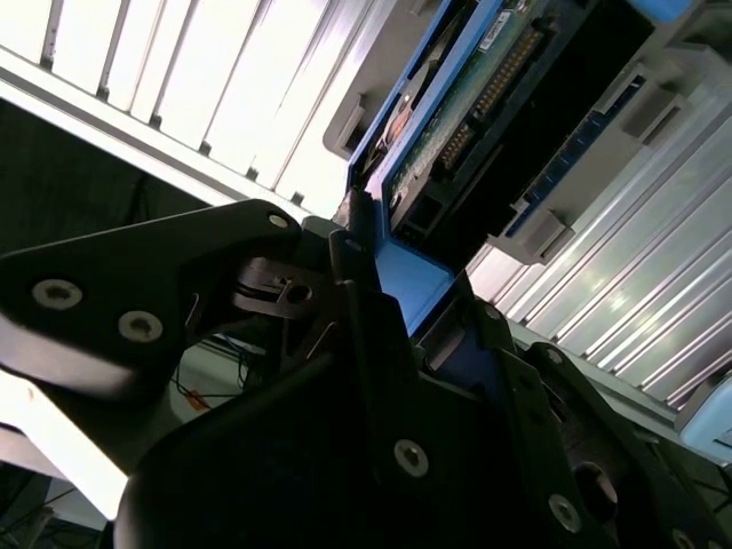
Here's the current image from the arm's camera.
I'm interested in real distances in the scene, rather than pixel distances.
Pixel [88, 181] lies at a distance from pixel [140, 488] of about 1394 millimetres.
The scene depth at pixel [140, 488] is 53 millimetres.
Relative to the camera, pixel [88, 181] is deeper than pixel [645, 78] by 930 millimetres.
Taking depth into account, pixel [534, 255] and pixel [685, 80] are 152 millimetres apart.
